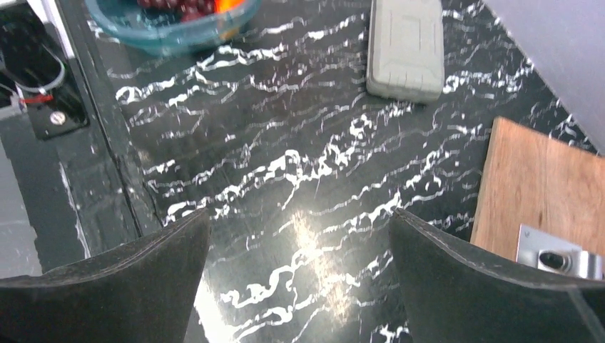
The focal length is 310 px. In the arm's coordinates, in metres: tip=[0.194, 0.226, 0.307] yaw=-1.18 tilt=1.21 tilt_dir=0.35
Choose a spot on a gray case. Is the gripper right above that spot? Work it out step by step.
Gray case: pixel (406, 73)
Where the gripper would land: (277, 258)
Offset right in the image ≈ 0.194 m
Offset up in the image ≈ 0.276 m
Image right, in the arm's axes = (cos(yaw), sin(yaw)) = (cos(-1.18), sin(-1.18)) = (0.381, -0.925)
Image up, in the arm's axes = (-sin(yaw), cos(yaw)) = (0.925, 0.381)
Move = offset right × image right + offset up × image up = 0.194 × (0.381, -0.925) + 0.276 × (0.925, 0.381) = (0.329, -0.074) m
Target = tip + move = (0.194, 0.226) + (0.329, -0.074) = (0.523, 0.152) m
Distance to move = √(0.329² + (-0.074)²) = 0.337 m
Lined up (within 0.02 m)? 0.337 ≥ 0.02, so no
